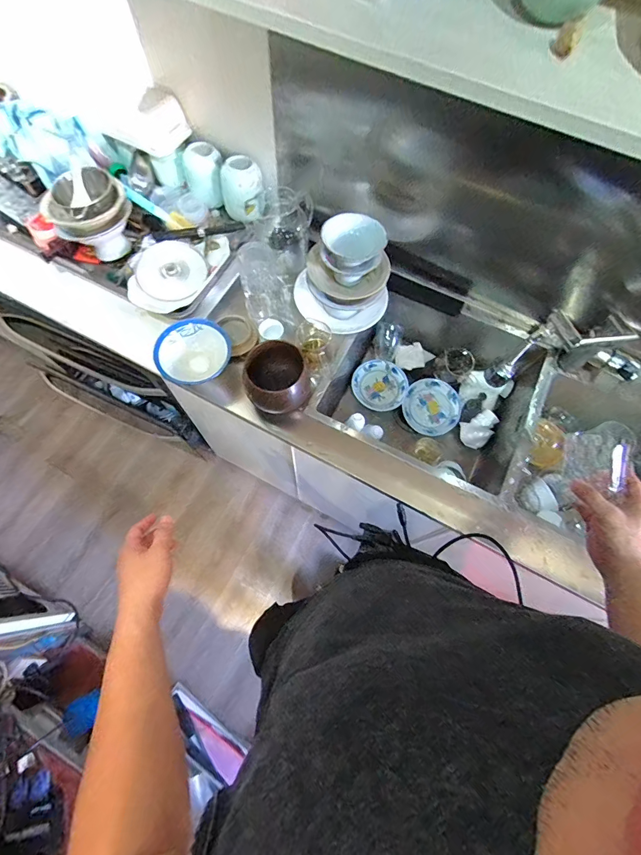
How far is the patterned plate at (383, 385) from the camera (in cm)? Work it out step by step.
Edges: (350, 385), (409, 385)
True size ≈ 15.5 cm
Size in the image = 409 - 350 = 59 px
Focal length ≈ 390 px
Depth = focal length × true size / size in the image = 390 × 15.5 / 59 = 102.5 cm
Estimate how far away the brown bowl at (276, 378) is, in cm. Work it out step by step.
Edges: (276, 340), (276, 416)
True size ≈ 15.2 cm
Size in the image = 416 - 340 = 76 px
Depth = focal length × true size / size in the image = 390 × 15.2 / 76 = 78.0 cm
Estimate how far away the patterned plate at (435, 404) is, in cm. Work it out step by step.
Edges: (401, 407), (462, 407)
True size ≈ 15.5 cm
Size in the image = 462 - 401 = 61 px
Depth = focal length × true size / size in the image = 390 × 15.5 / 61 = 99.1 cm
